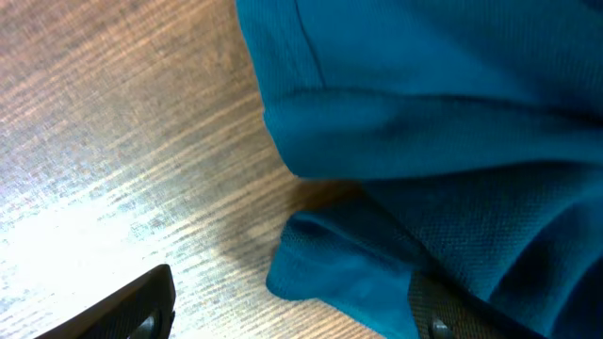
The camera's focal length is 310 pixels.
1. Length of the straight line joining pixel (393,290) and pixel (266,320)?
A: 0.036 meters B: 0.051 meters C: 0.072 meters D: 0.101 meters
B: 0.051 meters
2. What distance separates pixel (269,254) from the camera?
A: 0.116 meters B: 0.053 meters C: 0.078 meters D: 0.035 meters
A: 0.116 meters
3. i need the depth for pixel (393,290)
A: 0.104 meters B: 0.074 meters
A: 0.104 meters
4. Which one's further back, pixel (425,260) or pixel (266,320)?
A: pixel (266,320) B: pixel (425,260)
A: pixel (266,320)
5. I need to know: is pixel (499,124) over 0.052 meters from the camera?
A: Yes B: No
A: Yes
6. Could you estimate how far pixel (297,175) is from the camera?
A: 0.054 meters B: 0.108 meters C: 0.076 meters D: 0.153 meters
B: 0.108 meters
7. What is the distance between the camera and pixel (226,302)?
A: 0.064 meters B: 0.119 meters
B: 0.119 meters
